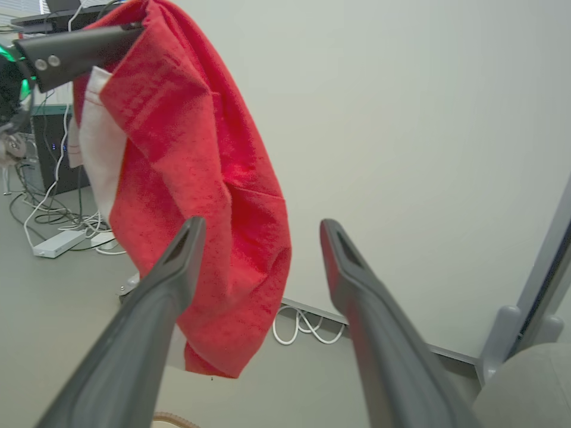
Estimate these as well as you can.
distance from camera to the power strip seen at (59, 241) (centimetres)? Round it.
111 cm

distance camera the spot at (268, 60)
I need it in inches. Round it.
26 in

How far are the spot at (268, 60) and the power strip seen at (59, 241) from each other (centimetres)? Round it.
109 cm

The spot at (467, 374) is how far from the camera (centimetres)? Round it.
75 cm

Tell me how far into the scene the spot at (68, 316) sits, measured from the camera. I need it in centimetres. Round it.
78 cm

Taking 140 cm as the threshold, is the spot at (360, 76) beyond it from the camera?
No

